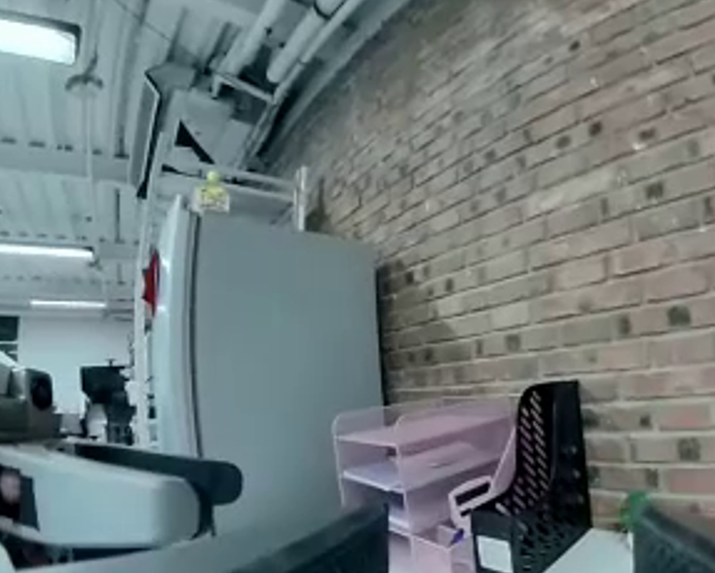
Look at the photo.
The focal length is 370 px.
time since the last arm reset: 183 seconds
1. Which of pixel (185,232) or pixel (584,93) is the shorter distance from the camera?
pixel (584,93)
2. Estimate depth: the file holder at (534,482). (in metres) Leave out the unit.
0.586
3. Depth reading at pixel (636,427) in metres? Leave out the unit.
0.498
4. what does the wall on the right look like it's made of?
it looks like it's made of bricks.
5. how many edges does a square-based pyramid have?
a square-based pyramid has eight edges.
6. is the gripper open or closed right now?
it looks open
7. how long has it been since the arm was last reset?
it's been 183 seconds since the last arm reset.
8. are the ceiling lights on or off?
they're on
